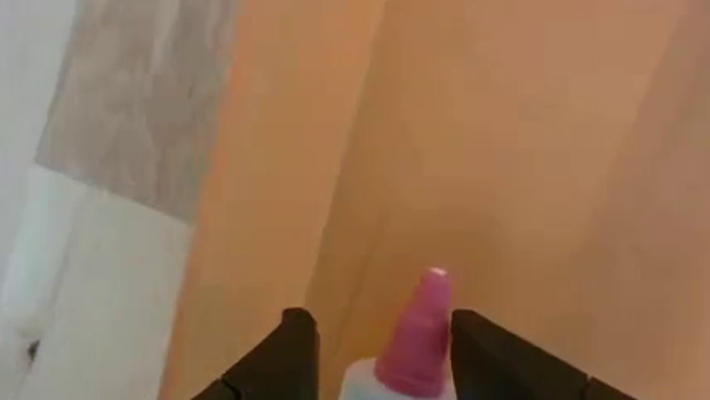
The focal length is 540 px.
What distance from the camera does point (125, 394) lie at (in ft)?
0.456

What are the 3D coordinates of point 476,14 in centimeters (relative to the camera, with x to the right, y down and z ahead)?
(2.8, -4.2, 12.7)

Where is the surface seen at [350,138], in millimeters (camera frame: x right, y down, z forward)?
(-1, -14, 130)

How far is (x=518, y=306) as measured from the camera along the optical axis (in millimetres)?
131

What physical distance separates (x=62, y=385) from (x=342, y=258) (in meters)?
0.086

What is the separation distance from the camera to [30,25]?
13.4 centimetres

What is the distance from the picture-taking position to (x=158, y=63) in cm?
13.3

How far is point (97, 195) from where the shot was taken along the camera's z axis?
0.136 meters

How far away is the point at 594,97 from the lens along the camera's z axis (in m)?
0.127

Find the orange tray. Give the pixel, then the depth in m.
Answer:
(581, 151), 0.128 m

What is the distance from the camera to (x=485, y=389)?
85 millimetres

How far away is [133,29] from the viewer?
133mm

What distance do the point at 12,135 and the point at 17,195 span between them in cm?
1.5

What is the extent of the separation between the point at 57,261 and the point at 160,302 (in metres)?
0.030

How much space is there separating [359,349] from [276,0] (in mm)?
86
